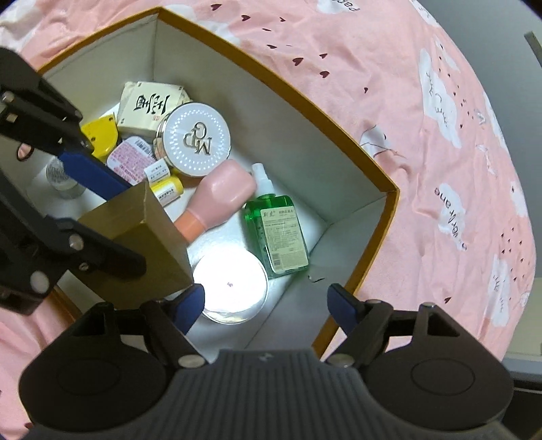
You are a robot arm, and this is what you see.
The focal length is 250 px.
does the camera sit more than 10 cm from the cream packet @ 151,103
(1) Yes
(2) No
(1)
Estimate how far from the lens the round white compact @ 195,140 is.
(1) 36.9 cm
(2) 21.5 cm
(3) 7.3 cm
(4) 12.5 cm
(2)
Quick check: how far is the pink sponge @ 225,191 from the green spray bottle @ 276,230?
(1) 3.7 cm
(2) 5.9 cm
(2)
Could you estimate how far the pink sponge @ 225,191 is from the camera?
(1) 71.6 cm
(2) 39.2 cm
(3) 11.8 cm
(4) 21.5 cm
(4)
Which lies at a shorter distance from the camera: pixel 384,392 or pixel 243,31?
(1) pixel 243,31
(2) pixel 384,392
(2)
How far off is the yellow tube @ 168,191 from whoever took this picture?
(1) 7.3 cm
(2) 12.5 cm
(3) 21.5 cm
(3)
For this image, determine the depth of the green spray bottle @ 276,230.
(1) 23.4 cm
(2) 9.7 cm
(3) 15.1 cm
(4) 36.4 cm
(1)
Depth of pixel 262,396 from the viewer?
(1) 4.1 cm
(2) 2.3 cm
(1)
